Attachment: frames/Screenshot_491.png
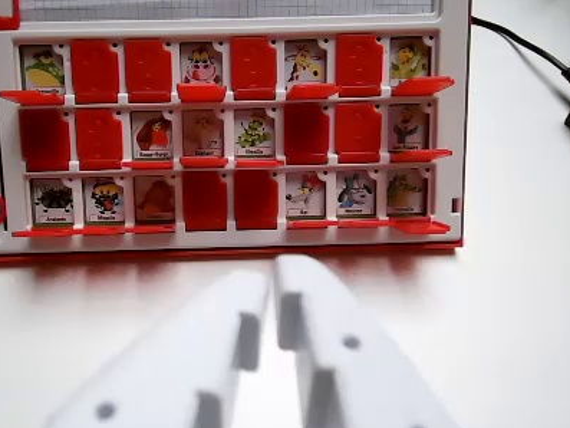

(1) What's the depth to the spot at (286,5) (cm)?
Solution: 29.6 cm
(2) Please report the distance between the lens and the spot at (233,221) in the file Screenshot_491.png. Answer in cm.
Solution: 30.4 cm
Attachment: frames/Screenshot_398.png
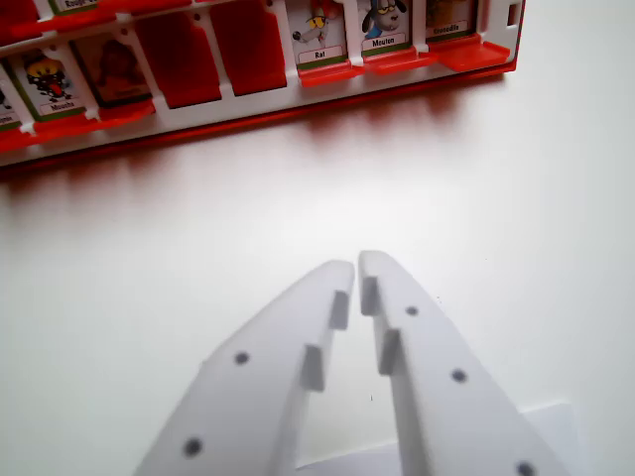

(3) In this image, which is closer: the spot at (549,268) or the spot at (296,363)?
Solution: the spot at (296,363)
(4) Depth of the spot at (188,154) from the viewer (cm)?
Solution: 17.7 cm
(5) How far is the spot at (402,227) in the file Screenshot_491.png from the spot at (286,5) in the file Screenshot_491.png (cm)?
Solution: 14.7 cm
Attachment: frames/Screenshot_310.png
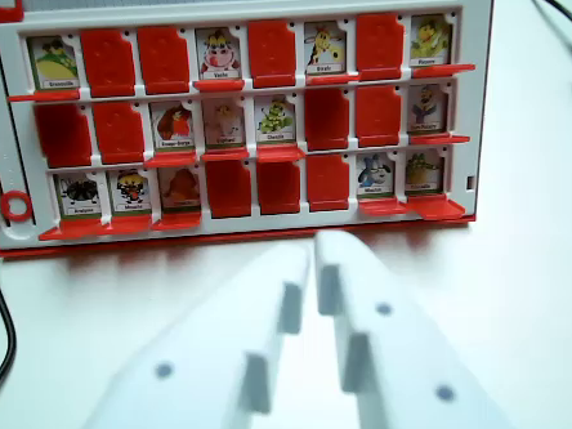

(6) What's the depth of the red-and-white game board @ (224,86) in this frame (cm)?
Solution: 25.3 cm
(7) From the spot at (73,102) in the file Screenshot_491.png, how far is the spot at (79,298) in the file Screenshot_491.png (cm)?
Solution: 11.5 cm
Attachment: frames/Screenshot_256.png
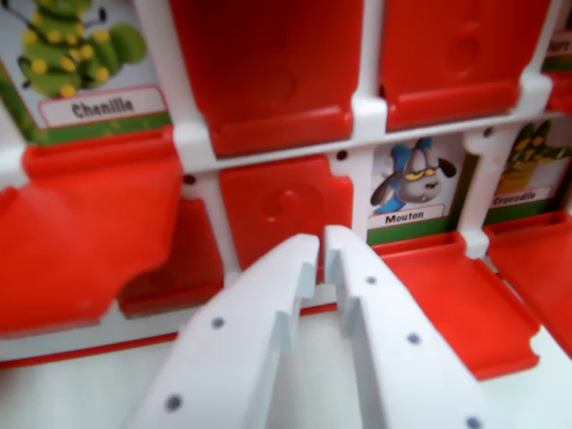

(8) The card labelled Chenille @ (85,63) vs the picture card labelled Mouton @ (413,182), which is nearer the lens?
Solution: the card labelled Chenille
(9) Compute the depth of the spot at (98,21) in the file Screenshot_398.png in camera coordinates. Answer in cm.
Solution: 13.6 cm
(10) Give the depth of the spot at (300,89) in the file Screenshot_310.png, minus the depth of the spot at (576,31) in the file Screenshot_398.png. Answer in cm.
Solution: 7.3 cm
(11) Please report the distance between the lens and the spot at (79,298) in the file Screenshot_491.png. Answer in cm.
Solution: 28.0 cm
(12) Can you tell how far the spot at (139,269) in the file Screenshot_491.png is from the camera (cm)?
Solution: 29.8 cm
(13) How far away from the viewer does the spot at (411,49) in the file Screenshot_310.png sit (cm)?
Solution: 26.8 cm
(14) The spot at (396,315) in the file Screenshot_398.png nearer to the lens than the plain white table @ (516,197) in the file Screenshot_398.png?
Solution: yes
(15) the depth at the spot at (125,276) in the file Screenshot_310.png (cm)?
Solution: 27.8 cm
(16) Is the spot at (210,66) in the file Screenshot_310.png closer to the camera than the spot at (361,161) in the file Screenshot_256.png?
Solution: no
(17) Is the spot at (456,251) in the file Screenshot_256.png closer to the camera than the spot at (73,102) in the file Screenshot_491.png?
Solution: yes
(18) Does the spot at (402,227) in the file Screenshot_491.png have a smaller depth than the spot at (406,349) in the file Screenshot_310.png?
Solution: no
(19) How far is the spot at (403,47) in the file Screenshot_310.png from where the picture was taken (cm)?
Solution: 26.2 cm
